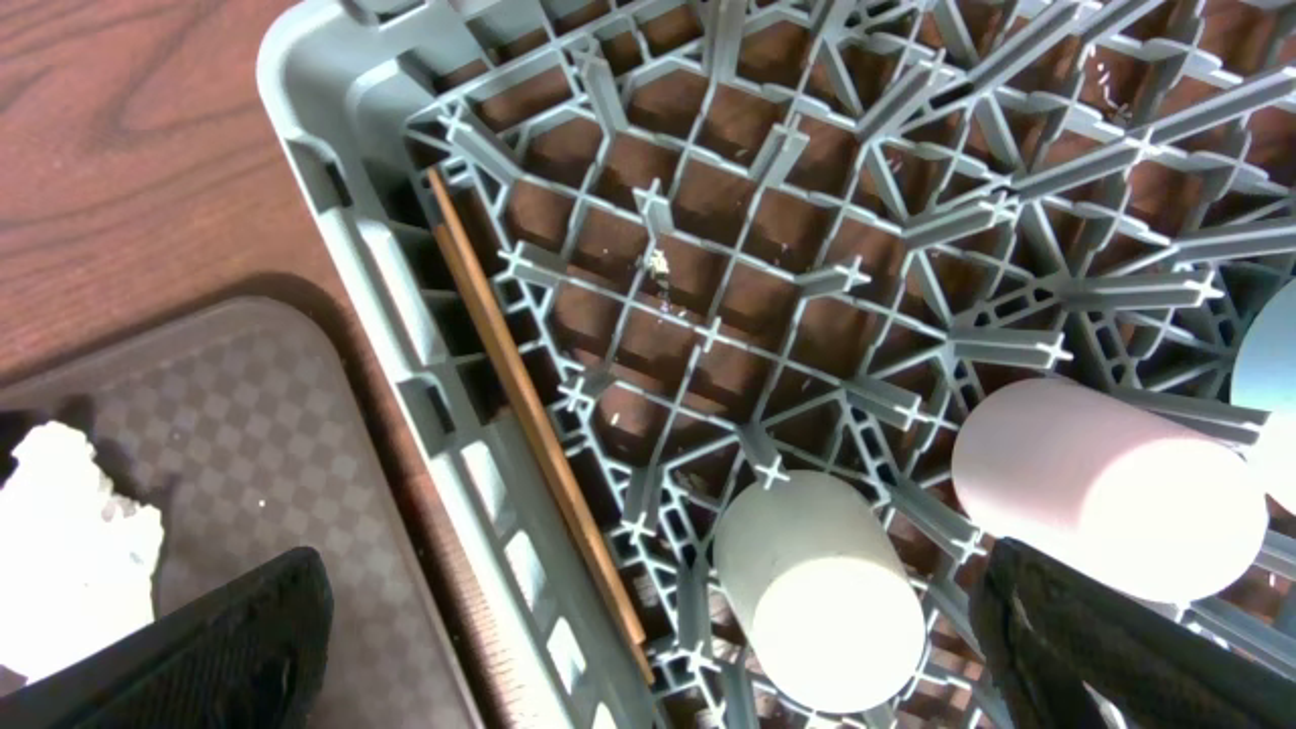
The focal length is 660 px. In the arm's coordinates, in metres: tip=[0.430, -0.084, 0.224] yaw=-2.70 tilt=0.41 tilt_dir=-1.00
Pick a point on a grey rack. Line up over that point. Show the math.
Grey rack: at (1114, 300)
Spot straight below the gripper: (670, 425)
Offset right in the image ≈ 0.186 m
Offset up in the image ≈ 0.057 m
Image right, in the arm's axes = (cos(yaw), sin(yaw)) = (cos(-2.70), sin(-2.70)) = (-0.904, -0.427)
Image up, in the arm's axes = (-sin(yaw), cos(yaw)) = (0.427, -0.904)
Move = offset right * image right + offset up * image up = 0.186 * (-0.904, -0.427) + 0.057 * (0.427, -0.904) = (-0.144, -0.131) m
Target = tip + move = (0.430, -0.084) + (-0.144, -0.131) = (0.286, -0.215) m
Distance to move = sqrt((-0.144)^2 + (-0.131)^2) = 0.195 m
Lined up to begin with (within 0.02 m)? 0.195 >= 0.02, so no
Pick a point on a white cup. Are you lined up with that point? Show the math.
White cup: at (806, 563)
Spot straight below the gripper: (670, 425)
Offset right in the image ≈ 0.049 m
Offset up in the image ≈ -0.035 m
Image right, in the arm's axes = (cos(yaw), sin(yaw)) = (cos(-2.70), sin(-2.70)) = (-0.904, -0.427)
Image up, in the arm's axes = (-sin(yaw), cos(yaw)) = (0.427, -0.904)
Move = offset right * image right + offset up * image up = 0.049 * (-0.904, -0.427) + (-0.035) * (0.427, -0.904) = (-0.059, 0.011) m
Target = tip + move = (0.430, -0.084) + (-0.059, 0.011) = (0.371, -0.073) m
Distance to move = sqrt((-0.059)^2 + 0.011^2) = 0.060 m
Lined up (within 0.02 m)? 0.060 >= 0.02, so no
